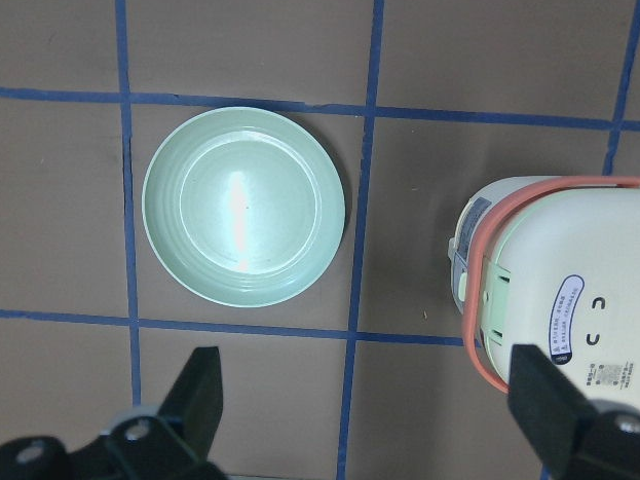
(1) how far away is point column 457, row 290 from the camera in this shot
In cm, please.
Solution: Somewhere near 43.8 cm.
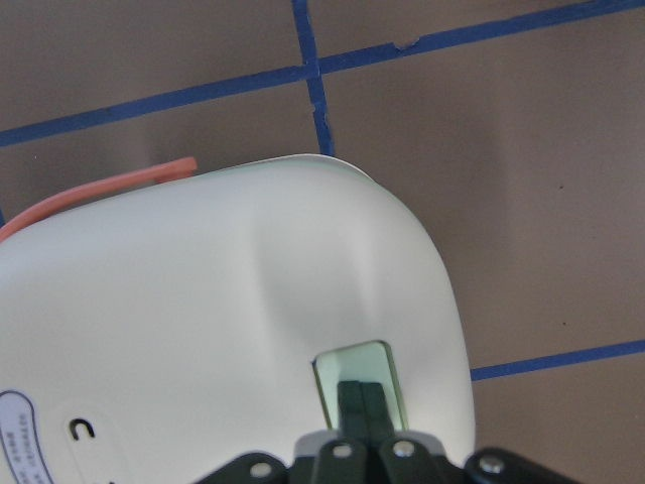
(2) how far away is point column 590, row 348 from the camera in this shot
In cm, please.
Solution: Somewhere near 34.3 cm.
